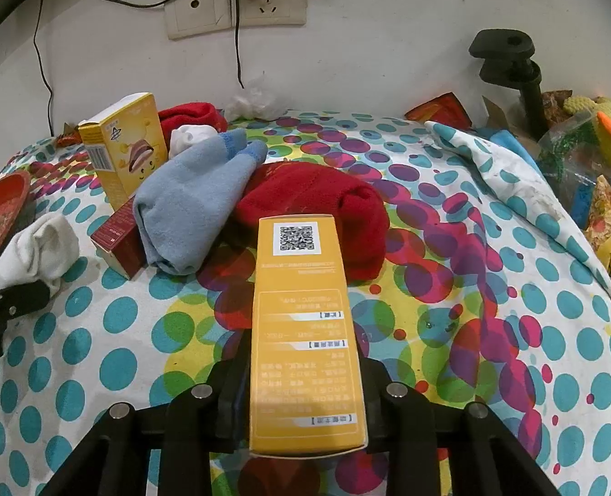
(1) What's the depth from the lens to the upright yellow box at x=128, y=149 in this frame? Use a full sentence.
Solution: Seen from the camera, the upright yellow box at x=128, y=149 lies at a depth of 15.0 cm.
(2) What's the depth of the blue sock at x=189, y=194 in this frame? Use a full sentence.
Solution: Seen from the camera, the blue sock at x=189, y=194 lies at a depth of 13.6 cm.
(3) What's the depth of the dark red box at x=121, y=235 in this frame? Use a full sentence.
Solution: Seen from the camera, the dark red box at x=121, y=235 lies at a depth of 13.6 cm.
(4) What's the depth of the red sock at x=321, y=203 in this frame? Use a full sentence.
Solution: Seen from the camera, the red sock at x=321, y=203 lies at a depth of 12.8 cm.
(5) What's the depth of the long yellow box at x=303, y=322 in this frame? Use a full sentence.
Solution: Seen from the camera, the long yellow box at x=303, y=322 lies at a depth of 8.0 cm.
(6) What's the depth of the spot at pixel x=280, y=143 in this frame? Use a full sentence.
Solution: Seen from the camera, the spot at pixel x=280, y=143 lies at a depth of 26.1 cm.
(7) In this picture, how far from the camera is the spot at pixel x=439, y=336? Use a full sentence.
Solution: Relative to the camera, the spot at pixel x=439, y=336 sits at a depth of 12.6 cm.
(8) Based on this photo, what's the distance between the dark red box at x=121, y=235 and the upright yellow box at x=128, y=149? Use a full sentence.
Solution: The real-world distance between the dark red box at x=121, y=235 and the upright yellow box at x=128, y=149 is approximately 6.2 cm.
